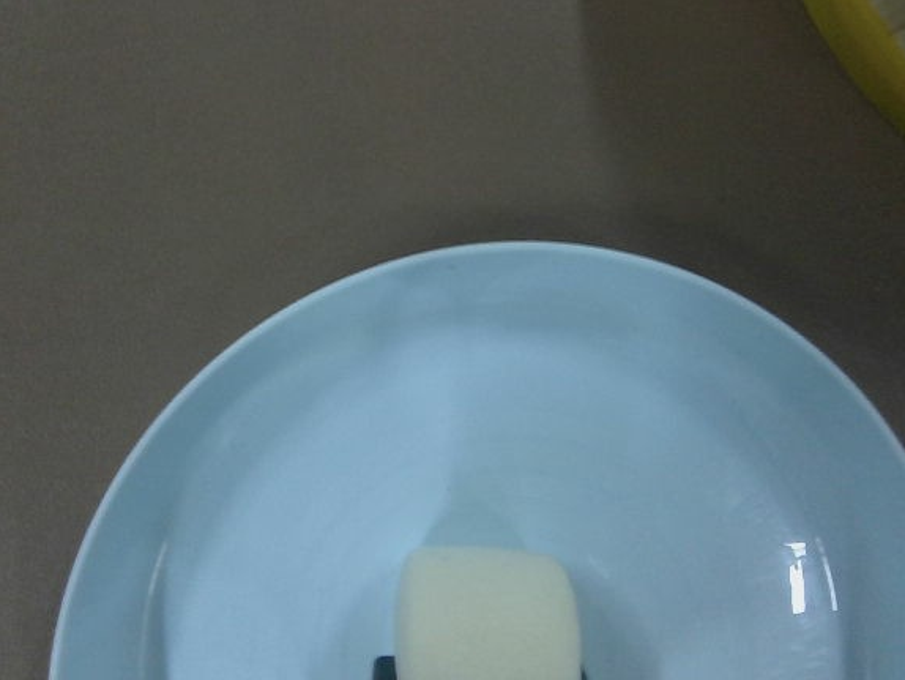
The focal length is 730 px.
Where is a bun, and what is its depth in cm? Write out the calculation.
Location: (487, 616)
Endpoints: (399, 613), (576, 613)
Apparent size = 576 − 399 = 177 px
Real size ≈ 3.1 cm
Distance = focal length × real size / apparent size = 730 × 3.1 / 177 = 12.8 cm
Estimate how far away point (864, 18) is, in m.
0.16
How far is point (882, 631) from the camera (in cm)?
15.8
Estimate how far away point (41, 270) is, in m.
0.16
